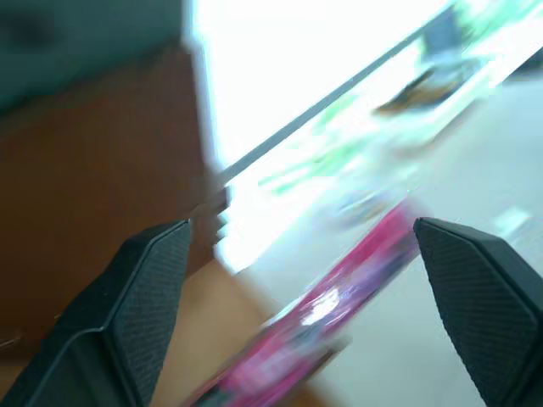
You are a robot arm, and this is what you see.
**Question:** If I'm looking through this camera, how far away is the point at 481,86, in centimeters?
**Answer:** 75.7 centimeters

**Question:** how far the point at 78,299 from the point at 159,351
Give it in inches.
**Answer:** 0.9 inches

